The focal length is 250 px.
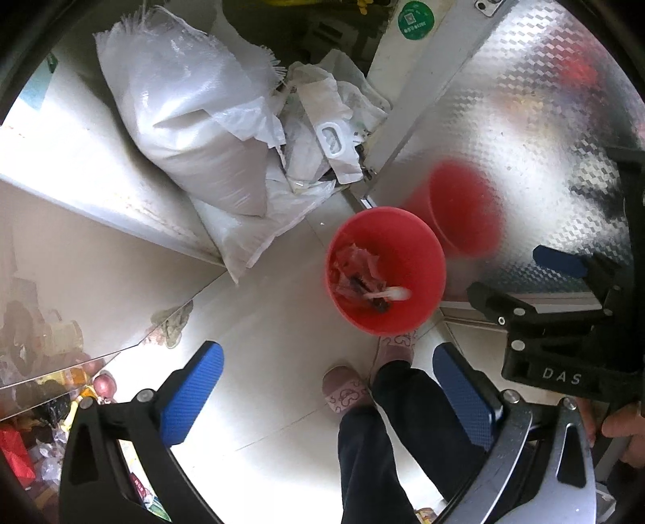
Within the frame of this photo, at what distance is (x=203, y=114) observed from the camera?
183 millimetres

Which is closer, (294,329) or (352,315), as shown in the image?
(352,315)

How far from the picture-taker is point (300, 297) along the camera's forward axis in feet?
2.01

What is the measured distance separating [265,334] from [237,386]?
6.59 inches

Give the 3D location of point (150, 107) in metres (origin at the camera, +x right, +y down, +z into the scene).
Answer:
(-0.159, -0.149, 0.144)

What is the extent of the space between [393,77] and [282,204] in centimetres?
31.3

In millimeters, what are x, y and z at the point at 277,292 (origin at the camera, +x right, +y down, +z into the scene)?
(-118, 53, 606)

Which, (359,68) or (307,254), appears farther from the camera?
(307,254)

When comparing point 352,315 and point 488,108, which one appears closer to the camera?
point 488,108

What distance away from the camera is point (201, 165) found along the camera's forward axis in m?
0.25

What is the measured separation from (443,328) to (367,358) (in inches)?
9.48

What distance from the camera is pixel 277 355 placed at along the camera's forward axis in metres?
0.59

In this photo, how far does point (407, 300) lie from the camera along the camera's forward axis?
47.2 centimetres

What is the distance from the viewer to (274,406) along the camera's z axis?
577 millimetres

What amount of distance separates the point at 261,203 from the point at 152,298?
0.890ft

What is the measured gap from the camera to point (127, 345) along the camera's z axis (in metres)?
0.47

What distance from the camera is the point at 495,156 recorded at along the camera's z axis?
0.21 metres

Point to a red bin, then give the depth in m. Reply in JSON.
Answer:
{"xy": [403, 246], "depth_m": 0.493}
